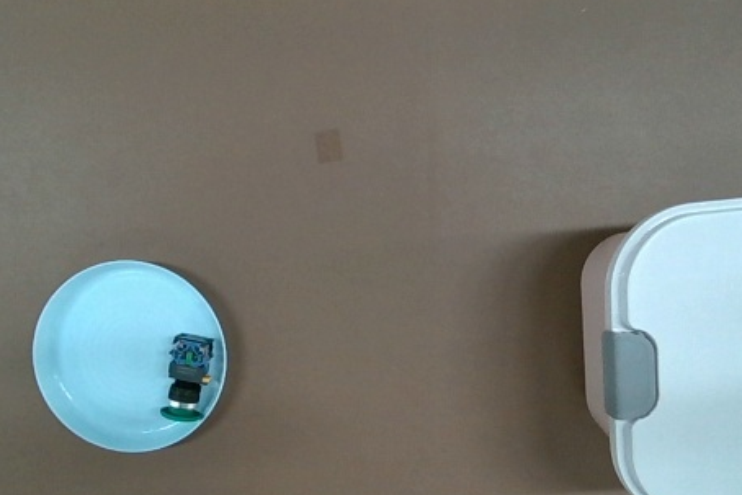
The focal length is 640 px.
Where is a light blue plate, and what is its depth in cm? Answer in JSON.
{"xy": [110, 324], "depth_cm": 61.1}
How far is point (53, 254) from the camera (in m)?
0.606
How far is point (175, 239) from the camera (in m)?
0.603
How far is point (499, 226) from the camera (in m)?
0.597
